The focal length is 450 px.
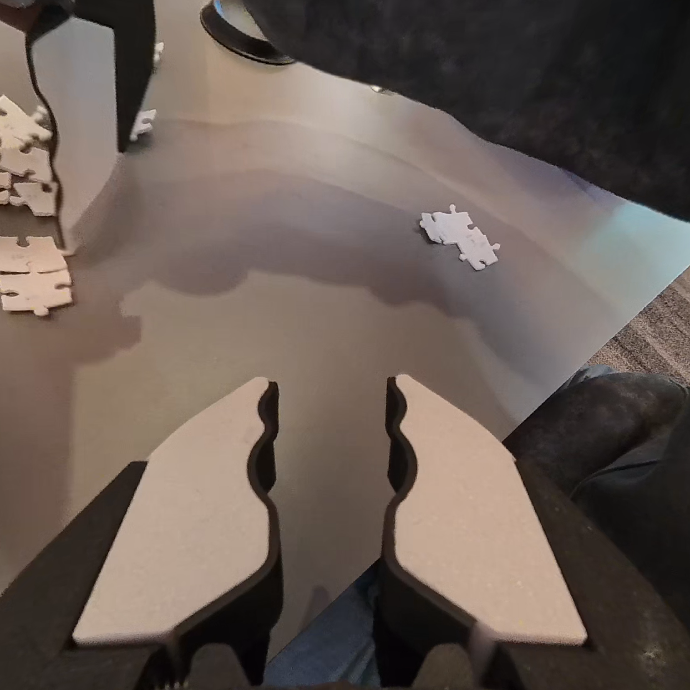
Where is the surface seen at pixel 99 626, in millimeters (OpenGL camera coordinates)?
(-35, -40, -56)

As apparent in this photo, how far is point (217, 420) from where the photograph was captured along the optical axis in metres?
0.103

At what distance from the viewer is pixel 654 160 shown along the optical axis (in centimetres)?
24.7

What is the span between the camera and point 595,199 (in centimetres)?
50.1

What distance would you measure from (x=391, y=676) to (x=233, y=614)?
16.3 cm

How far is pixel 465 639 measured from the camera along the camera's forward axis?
5.7 centimetres

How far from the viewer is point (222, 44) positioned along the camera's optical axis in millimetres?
423

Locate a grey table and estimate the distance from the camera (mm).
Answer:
[265, 228], 308 mm

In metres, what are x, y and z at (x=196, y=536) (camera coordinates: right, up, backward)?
(-0.026, -0.033, -0.071)

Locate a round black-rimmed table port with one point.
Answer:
[237,27]

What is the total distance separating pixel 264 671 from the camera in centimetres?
15.5

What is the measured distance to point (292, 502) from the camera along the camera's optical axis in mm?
201

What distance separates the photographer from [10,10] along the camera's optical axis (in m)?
0.196

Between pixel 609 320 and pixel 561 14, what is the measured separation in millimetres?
237

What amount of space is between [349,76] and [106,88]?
0.129m
